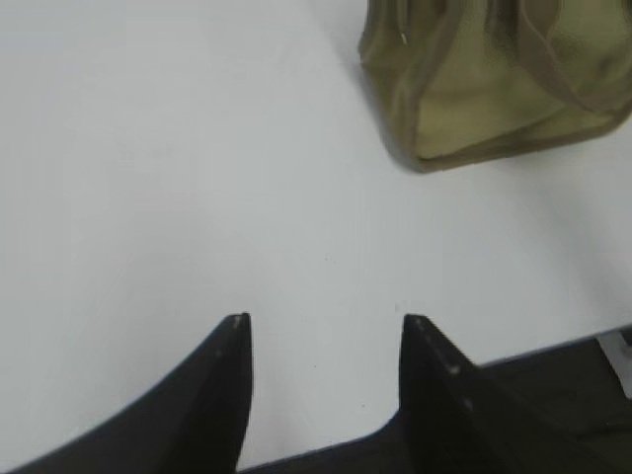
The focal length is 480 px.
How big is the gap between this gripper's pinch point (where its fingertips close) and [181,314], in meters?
0.23

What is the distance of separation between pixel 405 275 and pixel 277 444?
0.466ft

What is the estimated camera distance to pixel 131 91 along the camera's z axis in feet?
1.45

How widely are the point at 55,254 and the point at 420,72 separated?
0.957 ft

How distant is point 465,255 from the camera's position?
0.36m

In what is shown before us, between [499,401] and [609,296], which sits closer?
[499,401]

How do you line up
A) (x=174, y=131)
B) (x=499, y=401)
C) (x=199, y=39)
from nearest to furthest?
(x=499, y=401) < (x=174, y=131) < (x=199, y=39)

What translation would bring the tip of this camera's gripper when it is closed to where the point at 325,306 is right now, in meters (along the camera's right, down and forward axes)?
(0.004, 0.024, 0.217)

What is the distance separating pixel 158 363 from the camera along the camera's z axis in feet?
1.02

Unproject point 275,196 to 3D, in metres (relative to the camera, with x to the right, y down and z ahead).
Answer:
(-0.033, -0.020, 0.385)

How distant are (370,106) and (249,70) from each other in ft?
0.40

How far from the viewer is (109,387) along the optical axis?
0.996 ft

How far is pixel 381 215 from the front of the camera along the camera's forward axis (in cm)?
37.8

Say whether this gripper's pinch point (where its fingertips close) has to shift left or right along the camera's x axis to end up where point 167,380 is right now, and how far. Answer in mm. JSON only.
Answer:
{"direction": "left", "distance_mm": 29}

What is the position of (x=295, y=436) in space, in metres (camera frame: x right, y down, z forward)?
(-0.012, 0.130, 0.293)

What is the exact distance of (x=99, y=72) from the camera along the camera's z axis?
45.2cm

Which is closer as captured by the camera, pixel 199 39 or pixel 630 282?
pixel 630 282

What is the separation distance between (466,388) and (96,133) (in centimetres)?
40.3

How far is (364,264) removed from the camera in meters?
0.36

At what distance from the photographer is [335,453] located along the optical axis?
0.29 m

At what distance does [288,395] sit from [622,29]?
1.054 feet

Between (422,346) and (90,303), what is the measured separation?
29.2 centimetres

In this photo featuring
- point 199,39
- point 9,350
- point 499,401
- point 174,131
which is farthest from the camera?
point 199,39

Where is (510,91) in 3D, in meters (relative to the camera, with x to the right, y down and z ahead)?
(0.139, -0.093, 0.349)

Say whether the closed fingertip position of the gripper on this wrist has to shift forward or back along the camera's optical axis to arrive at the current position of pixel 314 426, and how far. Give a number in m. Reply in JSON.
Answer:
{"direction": "forward", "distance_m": 0.177}

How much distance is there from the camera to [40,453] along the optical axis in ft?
0.93
